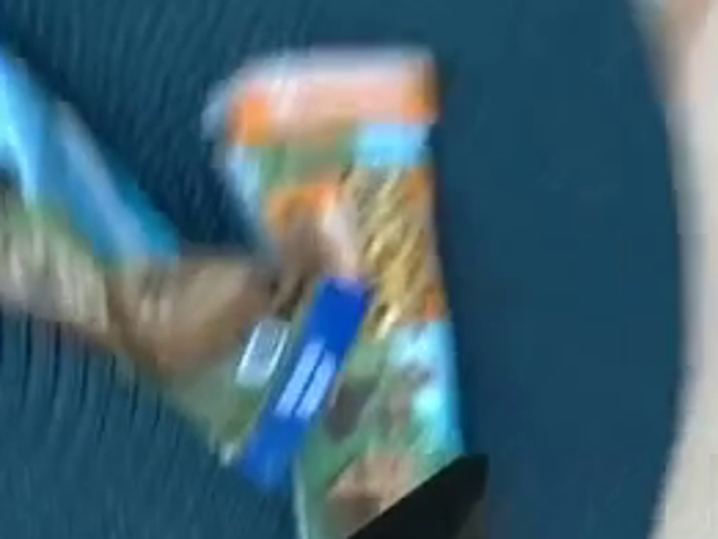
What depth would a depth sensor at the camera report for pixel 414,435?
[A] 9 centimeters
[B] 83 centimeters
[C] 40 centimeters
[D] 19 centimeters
[D]
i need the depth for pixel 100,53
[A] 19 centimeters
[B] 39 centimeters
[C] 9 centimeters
[A]
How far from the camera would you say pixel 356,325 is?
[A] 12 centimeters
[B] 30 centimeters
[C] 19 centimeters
[C]
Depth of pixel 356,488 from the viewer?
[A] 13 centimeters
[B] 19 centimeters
[B]
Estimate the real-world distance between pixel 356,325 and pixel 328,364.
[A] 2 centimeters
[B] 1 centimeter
[B]
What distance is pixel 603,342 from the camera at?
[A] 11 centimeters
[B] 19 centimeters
[B]
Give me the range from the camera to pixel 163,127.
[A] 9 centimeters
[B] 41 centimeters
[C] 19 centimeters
[C]
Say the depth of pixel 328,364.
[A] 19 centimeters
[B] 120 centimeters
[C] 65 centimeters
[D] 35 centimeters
[A]
